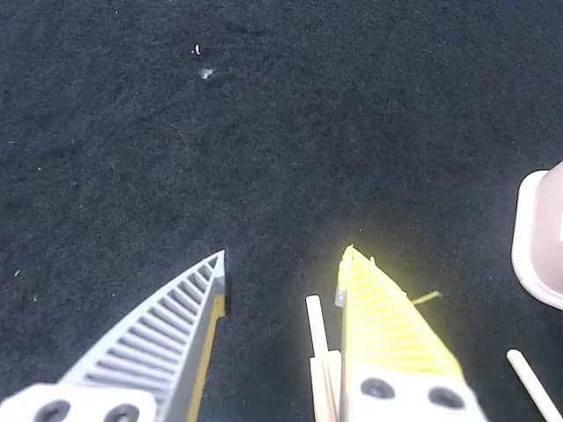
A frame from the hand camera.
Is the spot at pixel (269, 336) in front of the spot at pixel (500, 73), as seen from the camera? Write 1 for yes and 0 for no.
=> 1
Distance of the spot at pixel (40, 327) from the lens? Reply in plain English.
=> Along the camera's viewing axis, the spot at pixel (40, 327) is 157 mm out.
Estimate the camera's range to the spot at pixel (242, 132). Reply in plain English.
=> The scene depth at the spot at pixel (242, 132) is 207 mm.
